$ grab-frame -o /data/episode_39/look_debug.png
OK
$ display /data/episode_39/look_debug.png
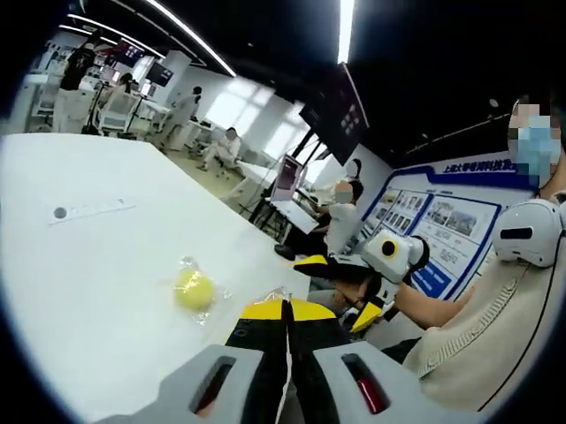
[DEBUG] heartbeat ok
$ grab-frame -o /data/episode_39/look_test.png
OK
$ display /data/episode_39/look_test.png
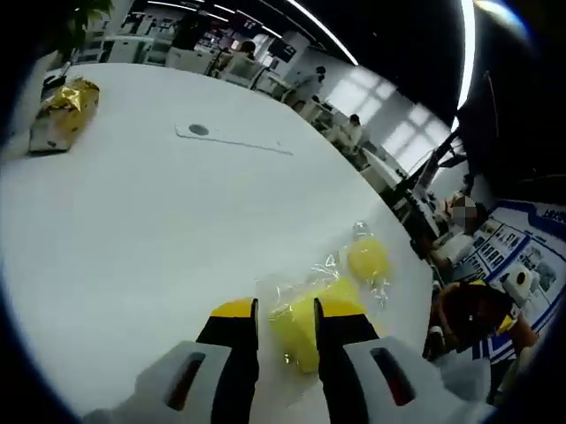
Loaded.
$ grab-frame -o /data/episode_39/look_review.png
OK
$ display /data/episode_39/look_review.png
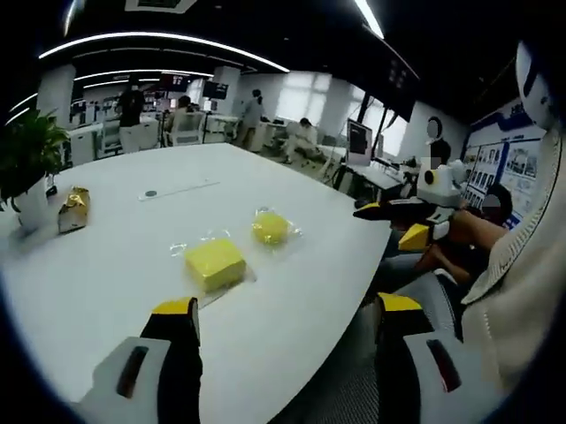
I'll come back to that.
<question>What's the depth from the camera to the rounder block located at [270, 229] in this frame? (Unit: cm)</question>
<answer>40.4</answer>
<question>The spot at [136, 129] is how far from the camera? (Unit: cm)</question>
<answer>182.7</answer>
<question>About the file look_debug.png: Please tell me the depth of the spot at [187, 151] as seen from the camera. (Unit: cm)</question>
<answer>398.8</answer>
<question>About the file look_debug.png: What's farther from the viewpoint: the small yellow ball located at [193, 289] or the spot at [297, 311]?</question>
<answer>small yellow ball located at [193, 289]</answer>
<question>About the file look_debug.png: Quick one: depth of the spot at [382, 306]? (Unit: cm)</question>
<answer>18.7</answer>
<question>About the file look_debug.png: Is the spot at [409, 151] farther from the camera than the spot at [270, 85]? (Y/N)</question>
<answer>N</answer>
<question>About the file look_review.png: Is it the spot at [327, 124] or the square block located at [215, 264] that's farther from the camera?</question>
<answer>spot at [327, 124]</answer>
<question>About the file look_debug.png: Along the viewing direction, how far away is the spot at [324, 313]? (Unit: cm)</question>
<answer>8.1</answer>
